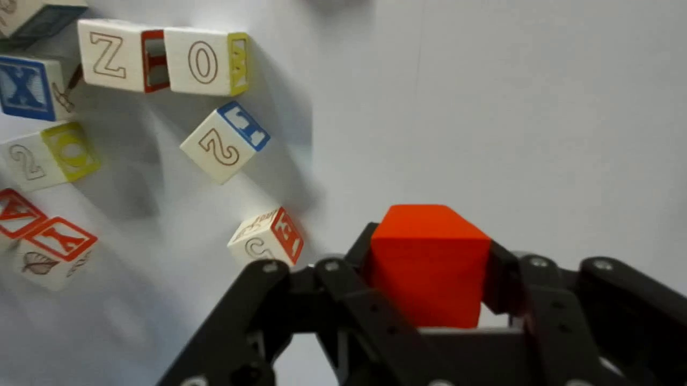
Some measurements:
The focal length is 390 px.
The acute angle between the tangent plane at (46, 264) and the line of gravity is 85 degrees.
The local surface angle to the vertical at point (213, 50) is 87 degrees.
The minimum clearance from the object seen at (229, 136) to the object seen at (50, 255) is 11.5 centimetres.
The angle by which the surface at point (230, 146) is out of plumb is 89 degrees.
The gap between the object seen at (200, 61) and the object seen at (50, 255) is 13.9 centimetres.
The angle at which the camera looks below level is 65 degrees.
